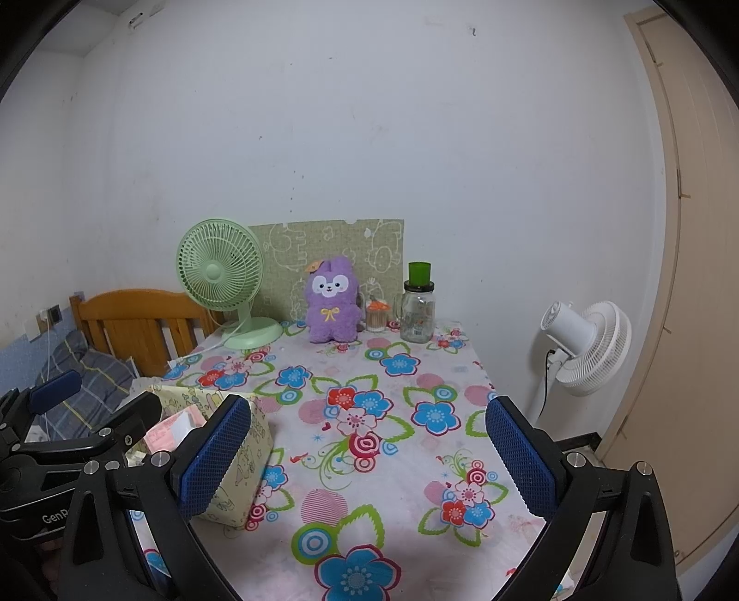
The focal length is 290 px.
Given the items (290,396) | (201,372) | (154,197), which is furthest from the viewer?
(154,197)

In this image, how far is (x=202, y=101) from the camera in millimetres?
572

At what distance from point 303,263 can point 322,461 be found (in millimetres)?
554

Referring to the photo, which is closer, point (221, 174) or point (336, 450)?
point (336, 450)

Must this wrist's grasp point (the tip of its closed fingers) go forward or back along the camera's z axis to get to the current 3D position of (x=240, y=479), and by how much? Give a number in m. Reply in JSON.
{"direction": "forward", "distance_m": 0.126}

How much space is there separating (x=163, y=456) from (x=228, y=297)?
584mm

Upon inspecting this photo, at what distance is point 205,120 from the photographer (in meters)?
0.60

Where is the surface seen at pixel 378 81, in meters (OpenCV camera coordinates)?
(0.030, -0.626, 0.566)

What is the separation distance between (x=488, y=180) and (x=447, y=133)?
16.8cm

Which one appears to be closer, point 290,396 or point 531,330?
point 290,396

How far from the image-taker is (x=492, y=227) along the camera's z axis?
70.5 centimetres

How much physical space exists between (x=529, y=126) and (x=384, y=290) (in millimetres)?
663

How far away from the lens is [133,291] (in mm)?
779

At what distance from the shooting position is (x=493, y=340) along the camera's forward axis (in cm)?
82.8

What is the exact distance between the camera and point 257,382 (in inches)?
21.00

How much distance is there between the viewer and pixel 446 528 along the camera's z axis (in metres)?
0.25

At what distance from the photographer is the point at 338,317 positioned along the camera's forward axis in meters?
0.68

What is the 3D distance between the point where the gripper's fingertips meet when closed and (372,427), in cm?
32.0

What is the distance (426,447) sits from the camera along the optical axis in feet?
1.23

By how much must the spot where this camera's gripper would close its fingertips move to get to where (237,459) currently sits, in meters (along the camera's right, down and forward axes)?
(-0.140, 0.117, 0.126)

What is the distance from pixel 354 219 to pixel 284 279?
263 mm

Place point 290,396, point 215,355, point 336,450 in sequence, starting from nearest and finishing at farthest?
1. point 336,450
2. point 290,396
3. point 215,355

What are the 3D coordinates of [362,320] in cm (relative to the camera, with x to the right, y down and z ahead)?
(-1.2, 1.1, 79.0)

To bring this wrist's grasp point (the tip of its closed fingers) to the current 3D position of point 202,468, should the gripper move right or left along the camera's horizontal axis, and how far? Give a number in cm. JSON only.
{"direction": "left", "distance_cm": 5.2}

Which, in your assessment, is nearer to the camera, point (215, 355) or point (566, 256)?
point (215, 355)

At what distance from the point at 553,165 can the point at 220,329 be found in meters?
1.10

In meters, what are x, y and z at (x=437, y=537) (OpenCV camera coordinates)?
(0.077, 0.243, 0.237)
